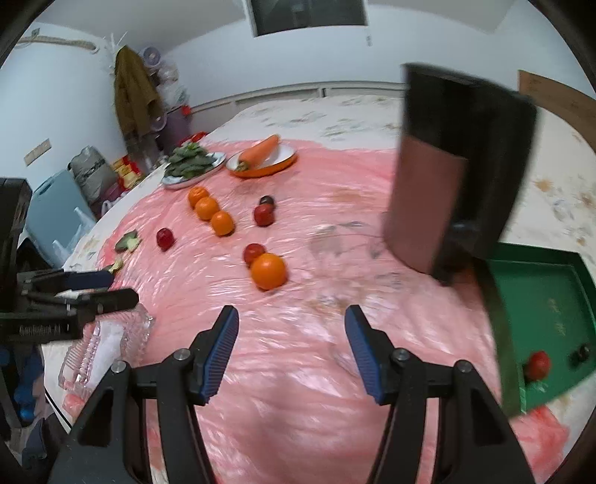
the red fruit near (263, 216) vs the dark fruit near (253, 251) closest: The dark fruit
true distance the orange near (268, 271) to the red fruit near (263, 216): 4.6 inches
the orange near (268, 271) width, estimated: 1.5 inches
